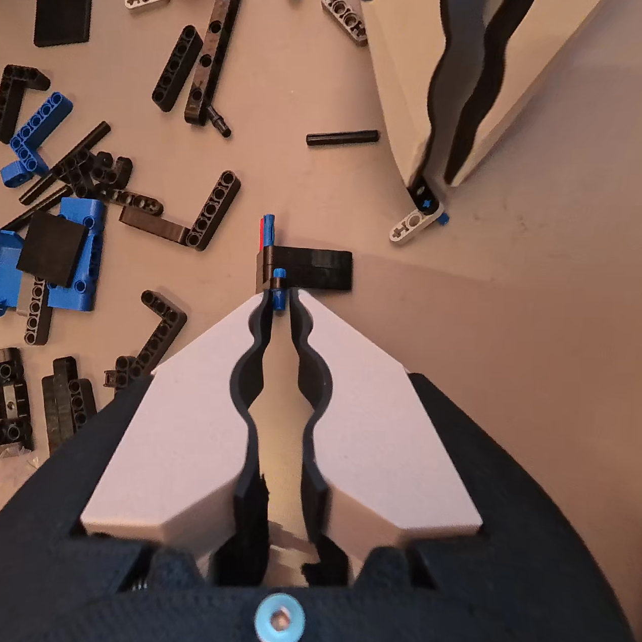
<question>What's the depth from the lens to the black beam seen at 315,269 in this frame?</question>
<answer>6.8 in</answer>
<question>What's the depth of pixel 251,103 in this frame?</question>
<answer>7.7 in</answer>
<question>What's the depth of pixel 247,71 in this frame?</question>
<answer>7.8 in</answer>
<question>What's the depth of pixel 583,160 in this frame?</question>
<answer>6.9 in</answer>
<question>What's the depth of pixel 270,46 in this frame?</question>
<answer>7.7 in</answer>
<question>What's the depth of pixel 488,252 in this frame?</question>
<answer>7.0 in</answer>
